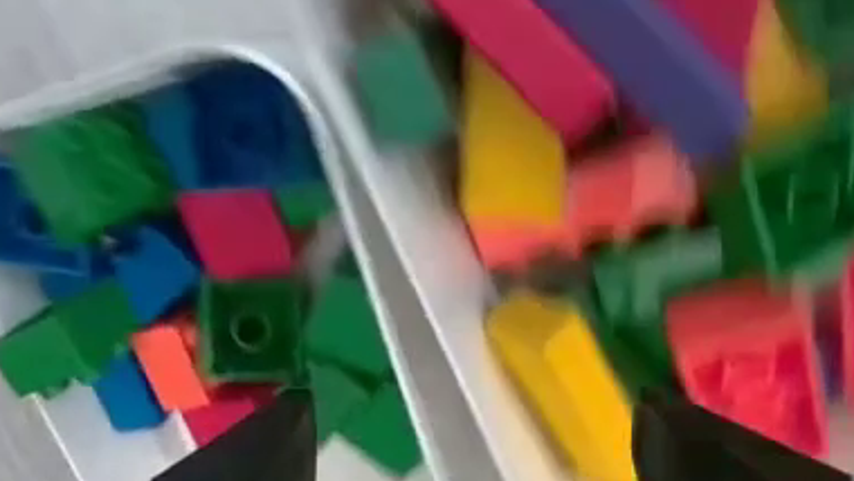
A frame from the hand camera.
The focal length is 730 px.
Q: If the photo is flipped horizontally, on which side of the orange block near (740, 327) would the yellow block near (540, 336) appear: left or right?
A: Right.
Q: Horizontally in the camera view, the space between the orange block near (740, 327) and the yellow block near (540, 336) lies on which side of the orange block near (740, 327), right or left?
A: Left.
